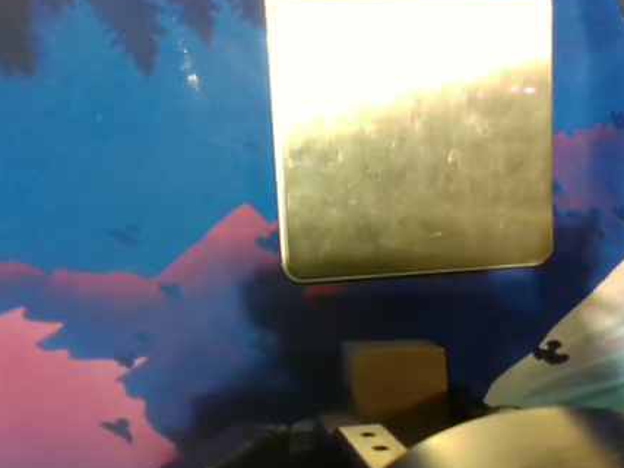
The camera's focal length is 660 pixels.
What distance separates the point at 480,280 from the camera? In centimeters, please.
Roughly 26.8 centimeters
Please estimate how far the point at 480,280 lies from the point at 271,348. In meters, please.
Roughly 0.088 meters
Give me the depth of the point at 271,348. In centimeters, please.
Roughly 25.9 centimeters
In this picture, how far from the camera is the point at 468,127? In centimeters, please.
Roughly 25.1 centimeters
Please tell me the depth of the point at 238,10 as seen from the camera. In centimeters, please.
Roughly 24.5 centimeters
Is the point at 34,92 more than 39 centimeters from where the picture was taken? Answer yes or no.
No
